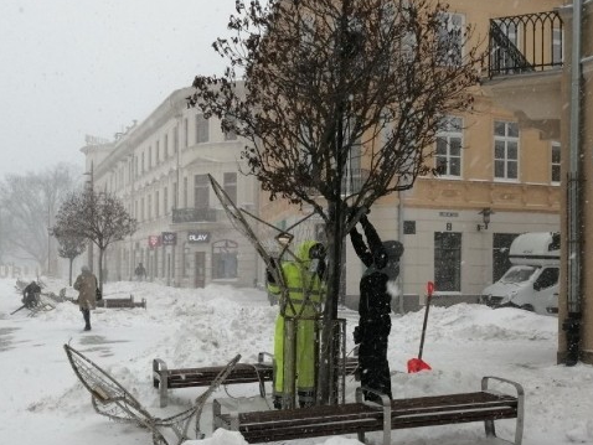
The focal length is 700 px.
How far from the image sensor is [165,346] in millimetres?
11495

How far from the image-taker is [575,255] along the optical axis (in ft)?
32.3

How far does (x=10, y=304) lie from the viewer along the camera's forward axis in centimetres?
3003

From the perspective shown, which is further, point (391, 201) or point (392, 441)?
point (391, 201)

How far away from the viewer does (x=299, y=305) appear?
236 inches

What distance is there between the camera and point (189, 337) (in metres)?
11.5

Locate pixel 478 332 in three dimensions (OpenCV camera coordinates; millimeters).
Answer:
(3705, 2250, 13968)

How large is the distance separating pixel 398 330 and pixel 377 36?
9.85m

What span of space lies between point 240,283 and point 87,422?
3449 cm

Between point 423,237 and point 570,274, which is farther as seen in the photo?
point 423,237

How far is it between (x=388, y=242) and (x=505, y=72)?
660 centimetres

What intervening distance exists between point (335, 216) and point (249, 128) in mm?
1123

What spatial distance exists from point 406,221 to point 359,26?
17388 mm

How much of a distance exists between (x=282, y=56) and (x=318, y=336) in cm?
241

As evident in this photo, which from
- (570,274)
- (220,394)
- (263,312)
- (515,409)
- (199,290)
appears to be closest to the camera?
(515,409)

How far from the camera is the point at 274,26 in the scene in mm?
6290

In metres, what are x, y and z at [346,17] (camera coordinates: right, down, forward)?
(0.44, -1.76, 6.13)

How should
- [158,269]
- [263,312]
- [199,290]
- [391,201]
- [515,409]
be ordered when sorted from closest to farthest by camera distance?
[515,409] < [263,312] < [391,201] < [199,290] < [158,269]

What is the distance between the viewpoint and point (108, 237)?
2957 centimetres

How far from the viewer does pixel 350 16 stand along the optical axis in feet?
20.7

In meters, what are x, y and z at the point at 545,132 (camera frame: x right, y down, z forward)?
(4.52, -1.65, 12.54)

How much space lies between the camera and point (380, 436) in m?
5.76

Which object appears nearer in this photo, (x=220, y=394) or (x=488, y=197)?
(x=220, y=394)
